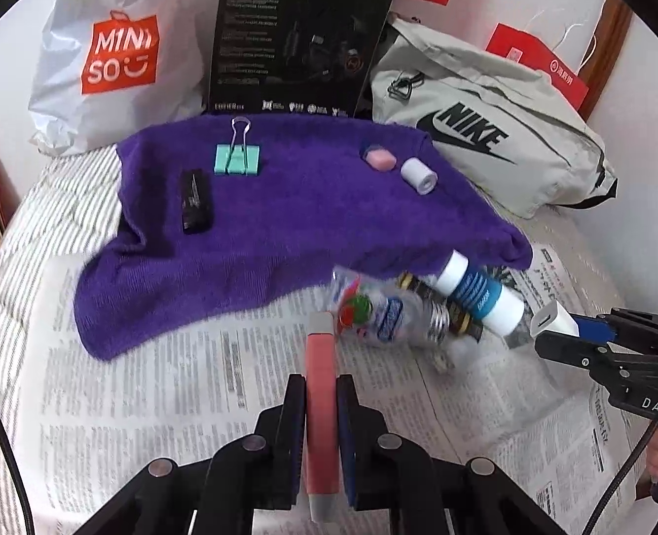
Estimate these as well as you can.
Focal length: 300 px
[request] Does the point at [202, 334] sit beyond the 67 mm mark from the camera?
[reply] Yes.
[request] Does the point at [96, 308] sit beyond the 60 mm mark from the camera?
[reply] Yes.
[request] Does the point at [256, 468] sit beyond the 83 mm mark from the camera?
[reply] No.
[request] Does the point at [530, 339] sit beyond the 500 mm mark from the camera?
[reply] No.
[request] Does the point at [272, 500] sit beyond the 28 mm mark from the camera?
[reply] Yes.
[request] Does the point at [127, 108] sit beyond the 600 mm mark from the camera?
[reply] No.
